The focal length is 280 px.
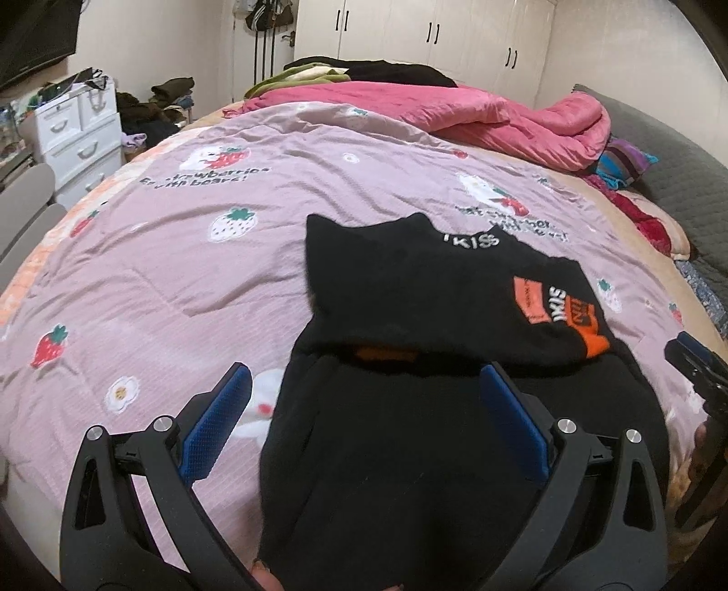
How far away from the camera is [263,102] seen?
787mm

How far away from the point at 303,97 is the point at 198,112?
2.358 m

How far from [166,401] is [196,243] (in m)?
0.193

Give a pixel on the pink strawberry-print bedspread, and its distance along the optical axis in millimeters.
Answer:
[182,273], 249 millimeters

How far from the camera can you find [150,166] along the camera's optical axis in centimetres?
44.5

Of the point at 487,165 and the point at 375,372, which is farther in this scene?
the point at 487,165

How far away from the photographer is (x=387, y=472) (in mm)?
144

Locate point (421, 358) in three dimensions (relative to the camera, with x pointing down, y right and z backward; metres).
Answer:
(0.053, 0.044, -0.209)

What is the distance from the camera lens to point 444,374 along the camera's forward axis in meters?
0.207

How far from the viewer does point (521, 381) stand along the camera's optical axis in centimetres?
20.9

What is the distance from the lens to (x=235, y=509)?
0.382ft

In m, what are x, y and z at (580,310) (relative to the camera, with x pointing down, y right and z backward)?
(0.025, 0.264, -0.266)

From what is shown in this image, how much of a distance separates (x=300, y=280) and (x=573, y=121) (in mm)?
1583

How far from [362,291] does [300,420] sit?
0.406 feet

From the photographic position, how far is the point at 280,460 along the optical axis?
5.35 inches

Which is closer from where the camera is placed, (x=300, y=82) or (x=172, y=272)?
(x=172, y=272)

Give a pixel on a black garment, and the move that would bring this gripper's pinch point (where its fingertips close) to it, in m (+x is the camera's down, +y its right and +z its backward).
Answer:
[410,455], offset (0.070, 0.030, -0.023)

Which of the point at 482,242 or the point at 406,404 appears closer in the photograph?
the point at 406,404

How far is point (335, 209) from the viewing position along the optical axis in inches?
14.52
